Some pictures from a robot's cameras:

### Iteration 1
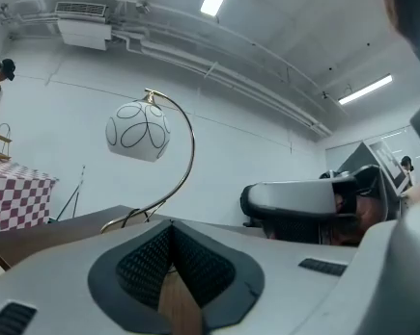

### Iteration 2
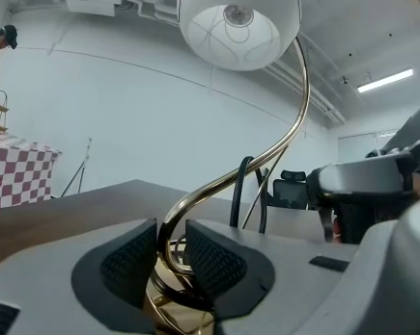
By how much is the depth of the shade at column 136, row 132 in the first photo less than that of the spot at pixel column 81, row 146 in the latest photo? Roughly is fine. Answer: 4 feet
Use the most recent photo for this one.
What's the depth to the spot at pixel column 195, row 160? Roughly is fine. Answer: approximately 6 feet
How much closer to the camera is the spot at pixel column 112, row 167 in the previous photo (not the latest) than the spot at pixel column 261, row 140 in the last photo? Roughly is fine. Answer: 3 feet
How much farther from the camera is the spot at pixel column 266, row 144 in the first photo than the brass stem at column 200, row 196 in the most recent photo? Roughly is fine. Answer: 9 feet
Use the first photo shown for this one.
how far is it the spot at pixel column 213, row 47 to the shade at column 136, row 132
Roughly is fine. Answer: approximately 8 feet
